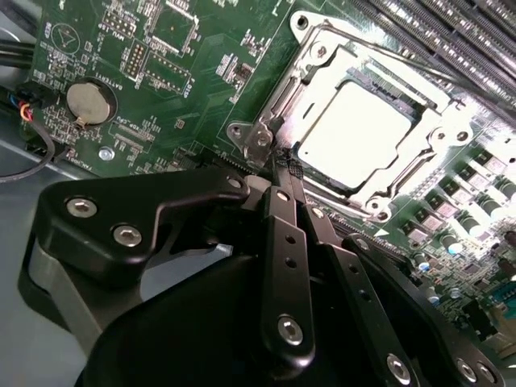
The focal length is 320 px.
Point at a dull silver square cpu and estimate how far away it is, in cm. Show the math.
Pixel: (360, 137)
Edges: (330, 177), (383, 100)
Span in pixels = sqrt((383 - 330)^2 + (177 - 100)^2) = 93 px
Physical span: about 4.3 cm
Depth = focal length * physical span / span in pixels = 320 * 4.3 / 93 = 14.8 cm
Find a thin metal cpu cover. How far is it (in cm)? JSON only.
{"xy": [439, 133], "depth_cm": 14.8}
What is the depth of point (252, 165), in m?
0.165
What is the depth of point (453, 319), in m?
0.222
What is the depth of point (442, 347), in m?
0.080
